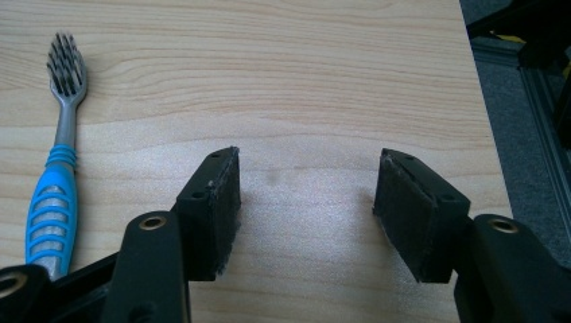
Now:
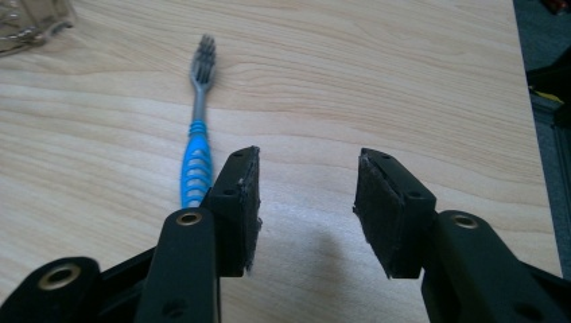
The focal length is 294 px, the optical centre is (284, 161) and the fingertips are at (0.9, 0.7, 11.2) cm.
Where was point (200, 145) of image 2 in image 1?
[53, 180]
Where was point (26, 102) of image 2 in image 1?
out of view
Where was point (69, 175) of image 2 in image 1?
out of view
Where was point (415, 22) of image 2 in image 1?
out of view
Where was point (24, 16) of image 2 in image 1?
out of view
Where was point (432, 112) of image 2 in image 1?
[358, 81]
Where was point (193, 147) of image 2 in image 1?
[44, 183]
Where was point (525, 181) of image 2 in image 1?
[473, 145]
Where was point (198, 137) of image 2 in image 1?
[53, 169]
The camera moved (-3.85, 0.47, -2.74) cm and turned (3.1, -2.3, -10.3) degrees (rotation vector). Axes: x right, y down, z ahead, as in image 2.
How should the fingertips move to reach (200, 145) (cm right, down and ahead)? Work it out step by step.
Same point in image 1: (53, 180)
Lens distortion: small
Corrected for the turn = (53, 180) rotated by (-3.1, 2.3, 10.3) degrees = (70, 156)
Parallax in x = 70 - 200 = -130 px
Pixels from centre = 70 - 284 = -214 px
Depth = (focal length * move right - pixels from centre * move ahead) / parallax = (294 * (-3.85) - (-214) * (-2.74)) / (-130) = (-1131.9 - 586.36) / (-130) = -1718.26 / (-130) = 13.2 cm
Right of the camera = (x - centre x) * depth / focal length = (200 - 284) * 13.2 / 294 = -3.8 cm
Down from the camera = (y - centre y) * depth / focal length = (145 - 161) * 13.2 / 294 = -0.7 cm
From the fingertips = (right, down, depth) - fingertips = (-3.8, -0.7, 13.2) - (0.9, 0.7, 11.2) = (-4.7, -1.4, 2.0) cm
Would the fingertips close on that exact spot? no
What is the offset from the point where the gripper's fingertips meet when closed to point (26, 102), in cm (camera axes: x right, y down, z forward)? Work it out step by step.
Same point in image 1: out of view, so can't triangulate
Depth ≈ 15.2 cm
Right of the camera ≈ -13.5 cm
Down from the camera ≈ -3.1 cm
From the fingertips = (right, down, depth) - fingertips = (-13.5, -3.1, 15.2) - (0.9, 0.7, 11.2) = (-14.4, -3.8, 4.0) cm
Would the fingertips close on that exact spot? no
